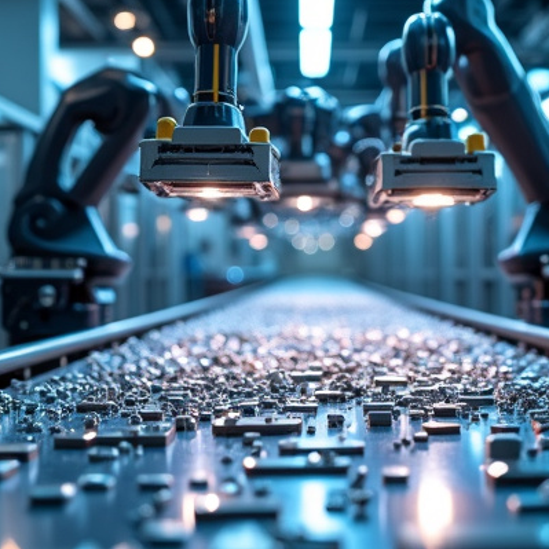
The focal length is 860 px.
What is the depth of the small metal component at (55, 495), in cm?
103.9
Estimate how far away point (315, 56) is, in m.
6.281
